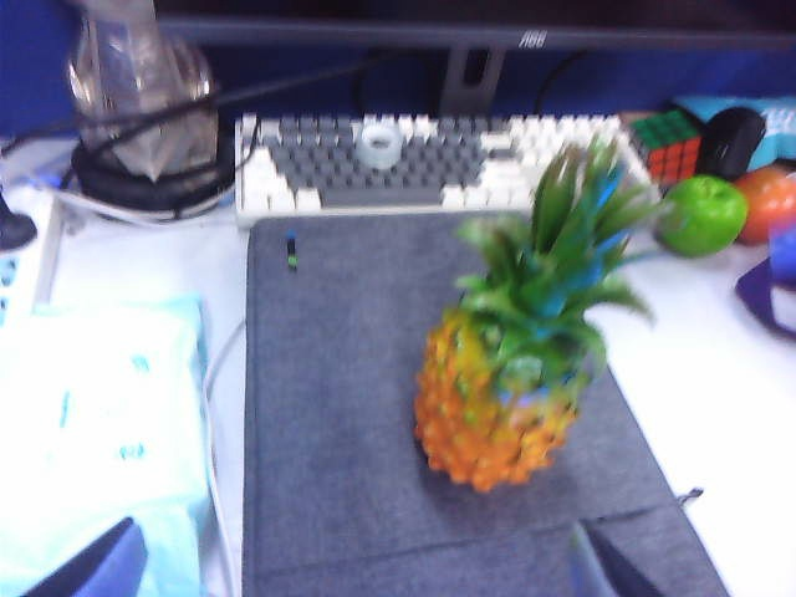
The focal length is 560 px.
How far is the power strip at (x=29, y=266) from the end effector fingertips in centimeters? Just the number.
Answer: 44.3
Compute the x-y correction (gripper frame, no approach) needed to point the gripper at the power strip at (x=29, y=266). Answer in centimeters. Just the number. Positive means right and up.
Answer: (-28.3, -10.8)
